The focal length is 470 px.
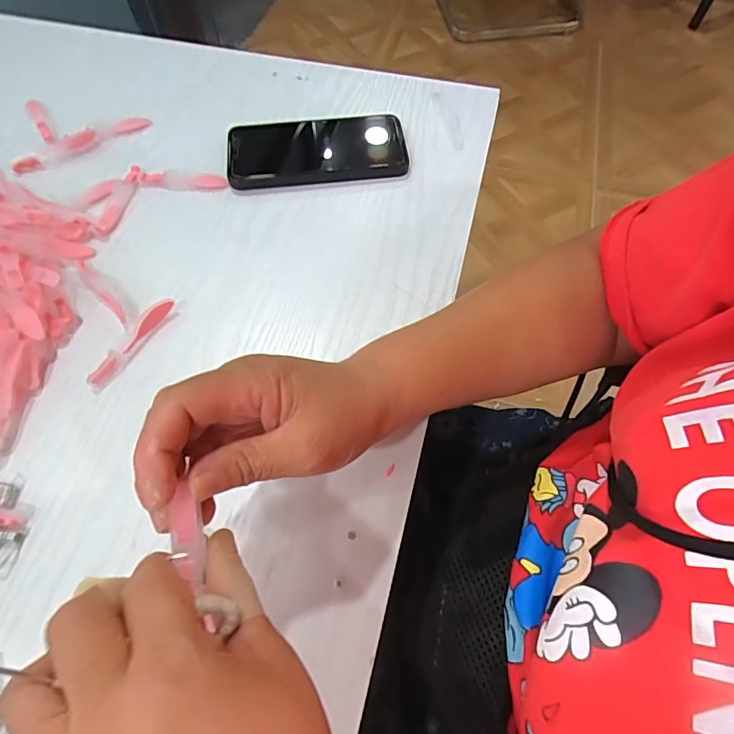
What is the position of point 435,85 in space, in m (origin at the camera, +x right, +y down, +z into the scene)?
(0.069, -0.281, 0.473)

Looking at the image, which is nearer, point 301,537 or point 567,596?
point 567,596

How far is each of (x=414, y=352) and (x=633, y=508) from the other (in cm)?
12.9

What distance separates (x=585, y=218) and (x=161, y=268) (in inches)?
48.64

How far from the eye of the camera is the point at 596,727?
19.1cm

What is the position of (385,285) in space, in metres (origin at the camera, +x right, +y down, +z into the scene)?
(0.014, -0.064, 0.370)

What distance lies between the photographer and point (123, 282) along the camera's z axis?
371 mm

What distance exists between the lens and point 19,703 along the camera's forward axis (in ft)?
0.494

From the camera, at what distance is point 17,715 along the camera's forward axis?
0.493ft

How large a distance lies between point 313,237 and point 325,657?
0.982 ft

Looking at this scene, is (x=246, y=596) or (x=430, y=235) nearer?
(x=246, y=596)

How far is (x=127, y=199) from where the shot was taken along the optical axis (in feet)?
1.360

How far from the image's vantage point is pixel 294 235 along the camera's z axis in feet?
1.294

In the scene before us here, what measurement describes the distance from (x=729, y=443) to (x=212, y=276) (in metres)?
0.344

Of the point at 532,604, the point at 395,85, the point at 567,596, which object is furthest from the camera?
the point at 395,85

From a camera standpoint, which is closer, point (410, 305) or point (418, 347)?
point (418, 347)

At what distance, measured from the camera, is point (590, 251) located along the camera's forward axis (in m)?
0.306

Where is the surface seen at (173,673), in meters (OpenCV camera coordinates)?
(-0.062, 0.098, 0.151)

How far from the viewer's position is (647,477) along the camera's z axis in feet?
0.703

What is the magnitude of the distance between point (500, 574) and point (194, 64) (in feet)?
1.898

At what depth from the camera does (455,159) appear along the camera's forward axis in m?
0.433

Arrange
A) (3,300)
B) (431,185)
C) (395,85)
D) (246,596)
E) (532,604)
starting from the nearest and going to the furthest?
(246,596), (532,604), (3,300), (431,185), (395,85)

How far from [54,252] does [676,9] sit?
1.815 metres
